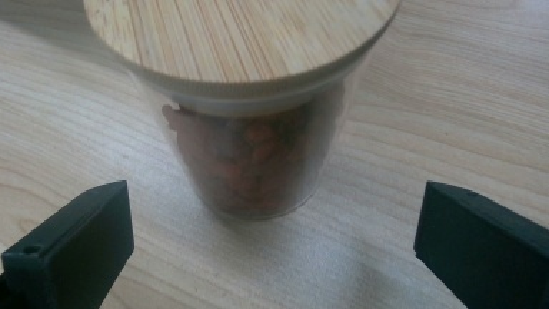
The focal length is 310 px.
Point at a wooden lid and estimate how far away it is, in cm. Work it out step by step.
Location: (242, 47)
Edge pixels: (113, 48), (366, 48)
Span in the image = 366 - 113 = 253 px
Physical span ≈ 4.5 cm
Distance from the camera = focal length * physical span / span in the image = 310 * 4.5 / 253 = 5.5 cm
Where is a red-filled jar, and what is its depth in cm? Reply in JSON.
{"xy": [246, 67], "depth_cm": 5.2}
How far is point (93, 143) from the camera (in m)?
0.15
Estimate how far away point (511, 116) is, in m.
0.14
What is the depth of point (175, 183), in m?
0.14
